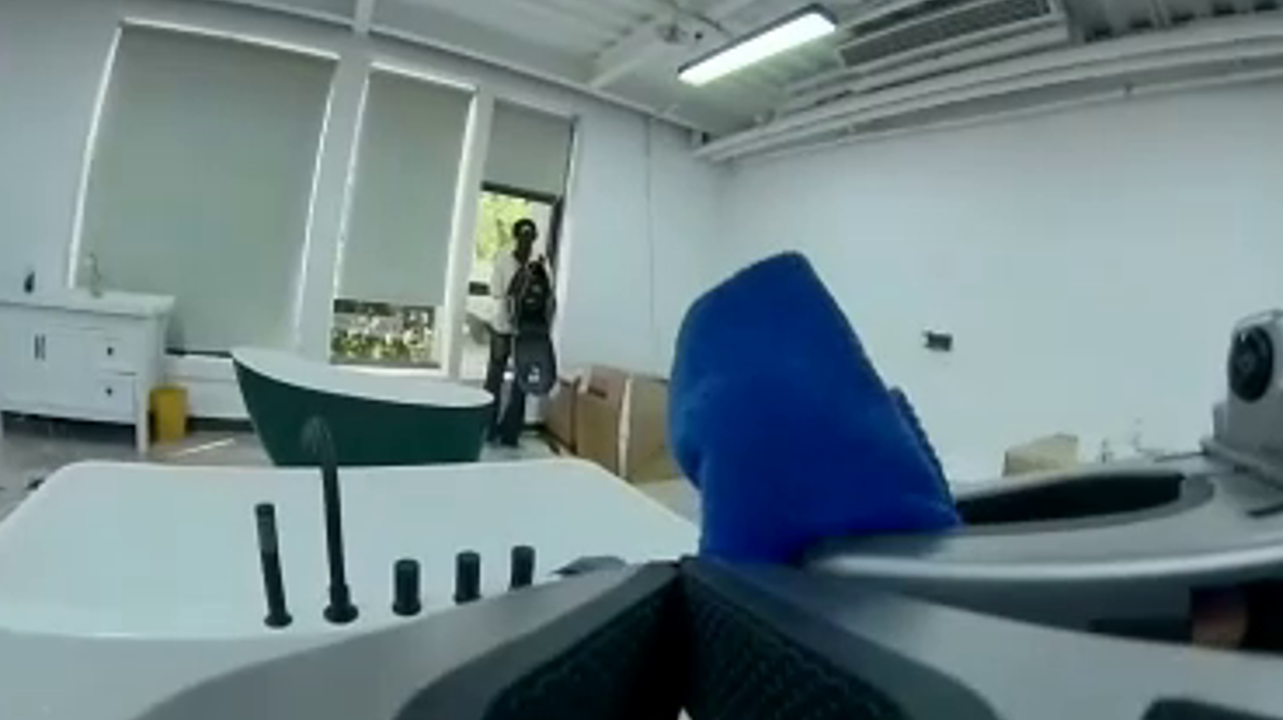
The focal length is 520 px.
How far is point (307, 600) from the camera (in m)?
0.675
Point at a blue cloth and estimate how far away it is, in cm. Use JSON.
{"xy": [797, 450], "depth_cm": 10.8}
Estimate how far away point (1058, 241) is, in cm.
258.5
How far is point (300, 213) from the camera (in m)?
2.963
